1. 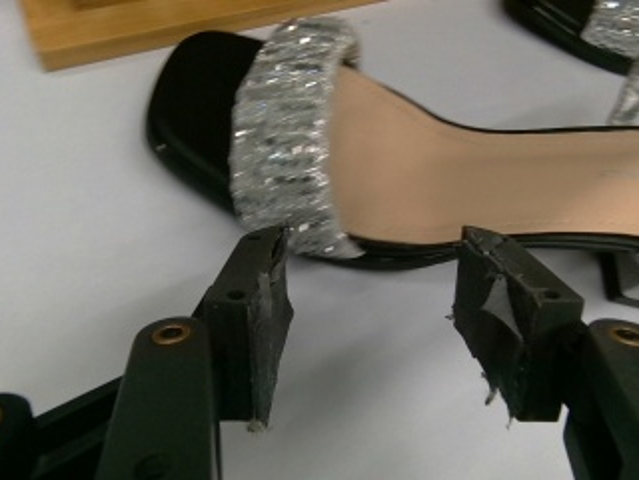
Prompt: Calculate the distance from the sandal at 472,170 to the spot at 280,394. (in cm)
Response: about 10.3 cm

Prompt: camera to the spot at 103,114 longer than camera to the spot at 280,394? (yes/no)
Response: yes

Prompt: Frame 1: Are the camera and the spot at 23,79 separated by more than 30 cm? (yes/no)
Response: no

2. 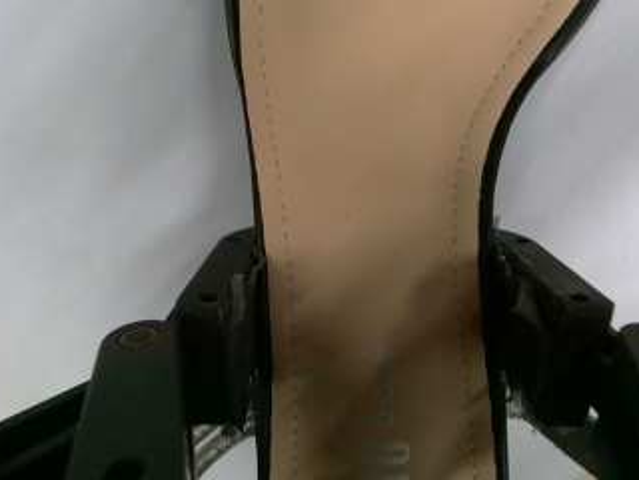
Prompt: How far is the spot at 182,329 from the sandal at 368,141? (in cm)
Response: about 4.9 cm

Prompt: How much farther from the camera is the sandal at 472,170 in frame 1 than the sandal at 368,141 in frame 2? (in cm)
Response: 7.0 cm

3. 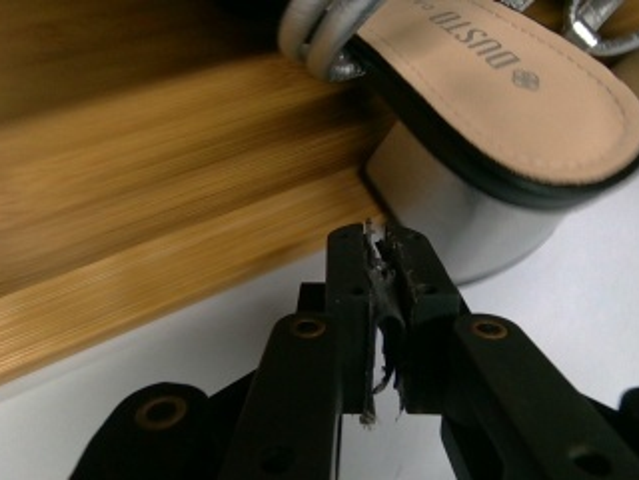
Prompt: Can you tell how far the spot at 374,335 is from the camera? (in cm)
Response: about 8.2 cm

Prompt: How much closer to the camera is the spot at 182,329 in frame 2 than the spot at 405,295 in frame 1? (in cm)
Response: 8.8 cm

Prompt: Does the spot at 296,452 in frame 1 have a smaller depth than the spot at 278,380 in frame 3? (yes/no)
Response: no

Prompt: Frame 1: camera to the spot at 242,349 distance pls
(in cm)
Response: about 7.4 cm

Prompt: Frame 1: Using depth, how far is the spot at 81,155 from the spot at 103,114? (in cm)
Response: about 2.1 cm

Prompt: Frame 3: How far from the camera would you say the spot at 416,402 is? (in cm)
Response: about 8.1 cm

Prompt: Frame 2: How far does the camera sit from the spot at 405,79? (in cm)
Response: about 8.4 cm

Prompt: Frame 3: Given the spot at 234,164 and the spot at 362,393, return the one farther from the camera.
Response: the spot at 234,164

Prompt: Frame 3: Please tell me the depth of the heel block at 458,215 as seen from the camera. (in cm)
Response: about 11.0 cm

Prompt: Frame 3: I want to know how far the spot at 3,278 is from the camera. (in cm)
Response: about 12.7 cm

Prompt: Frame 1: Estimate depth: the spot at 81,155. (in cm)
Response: about 17.0 cm

